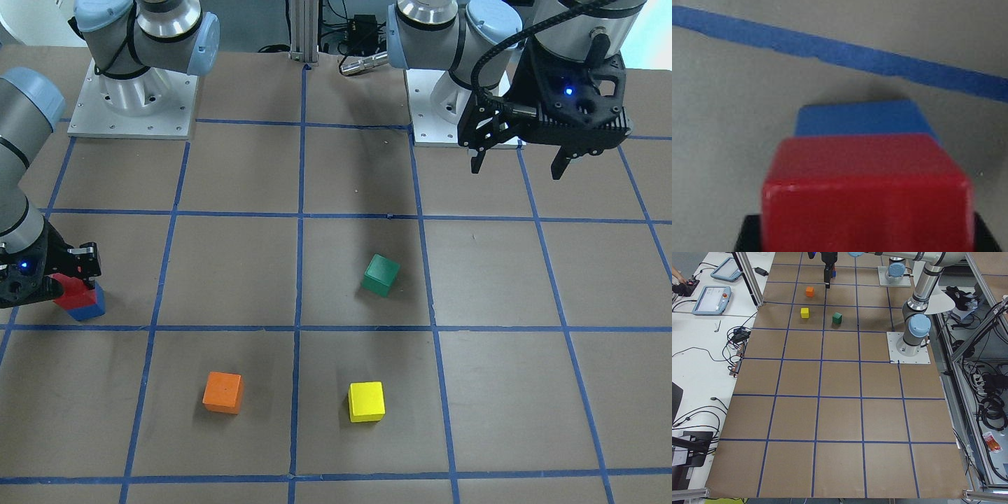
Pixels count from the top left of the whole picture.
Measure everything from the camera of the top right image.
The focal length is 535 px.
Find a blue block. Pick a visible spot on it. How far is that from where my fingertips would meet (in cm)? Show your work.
Where the fingertips would meet: at (859, 242), depth ≈ 16.0 cm
Blue block: at (864, 118), depth ≈ 19.9 cm
Ahead = object depth - fingertip depth = 19.9 - 16.0 = 3.9 cm
Right of the fingertips ≈ 0.5 cm
Down from the fingertips ≈ -3.2 cm
Straight-line distance = √(ahead² + right² + down²) = √(3.9² + 0.5² + (-3.2)²) = 5.1 cm
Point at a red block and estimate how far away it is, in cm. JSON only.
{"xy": [867, 224], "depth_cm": 12.5}
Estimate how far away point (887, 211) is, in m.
0.125
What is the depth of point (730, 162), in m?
0.226
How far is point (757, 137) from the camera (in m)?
0.223
